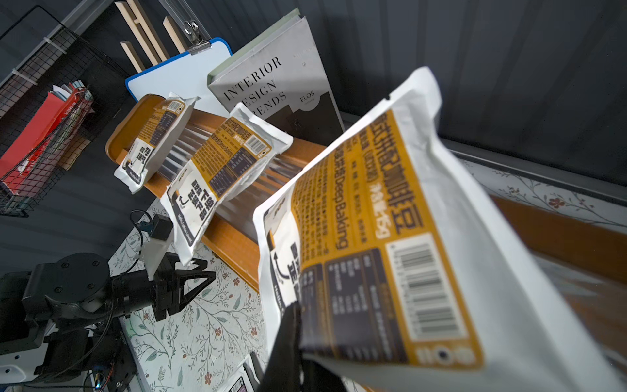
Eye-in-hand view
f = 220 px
what depth is the spot at pixel (258, 346) at
(A) 71 cm
(B) 42 cm
B
what depth is the spot at pixel (393, 307) at
(A) 23 cm
(B) 6 cm
(C) 45 cm
(D) 12 cm
B
what depth is the spot at pixel (111, 184) at
(A) 66 cm
(B) 108 cm
(C) 177 cm
A
what depth is the spot at pixel (411, 186) at
(A) 13 cm
(B) 7 cm
B
